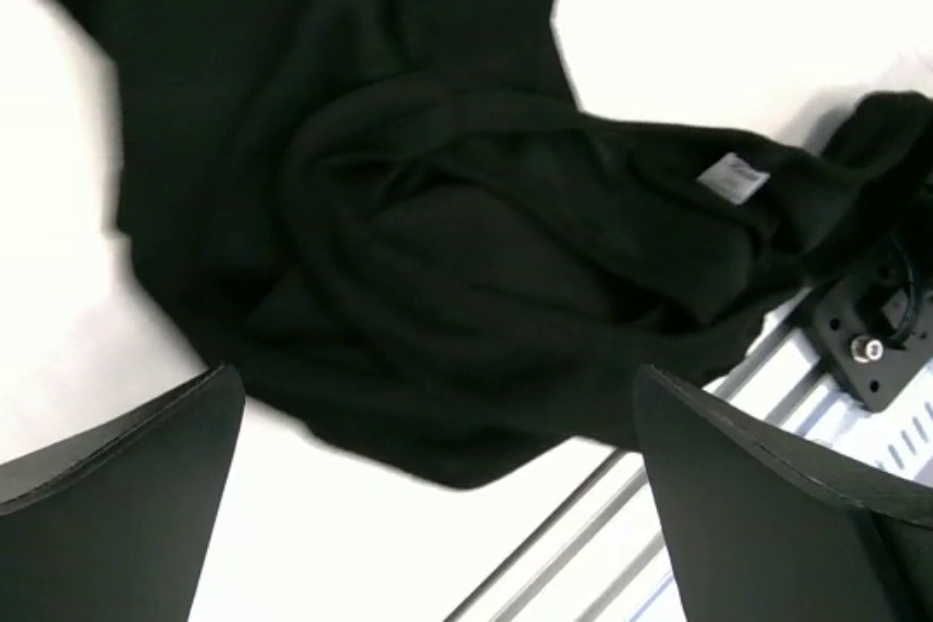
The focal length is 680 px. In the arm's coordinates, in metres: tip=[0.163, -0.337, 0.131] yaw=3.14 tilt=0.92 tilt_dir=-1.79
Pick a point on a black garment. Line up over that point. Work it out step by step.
Black garment: pixel (436, 263)
Spot straight below the gripper: (376, 358)
Error right in the picture ≈ 0.020 m
Error up in the picture ≈ 0.031 m
Picture right, in the arm's axes = (cos(yaw), sin(yaw)) = (cos(3.14), sin(3.14)) = (-1.000, 0.002)
Picture up, in the arm's axes = (-sin(yaw), cos(yaw)) = (-0.002, -1.000)
Move = error right · picture right + error up · picture up = 0.020 · (-1.000, 0.002) + 0.031 · (-0.002, -1.000) = (-0.020, -0.031) m
Target = tip + move = (0.163, -0.337) + (-0.020, -0.031) = (0.143, -0.368) m
Distance to move = √((-0.020)² + (-0.031)²) = 0.037 m
Lined up before the move (within 0.02 m)? 0.037 ≥ 0.02, so no
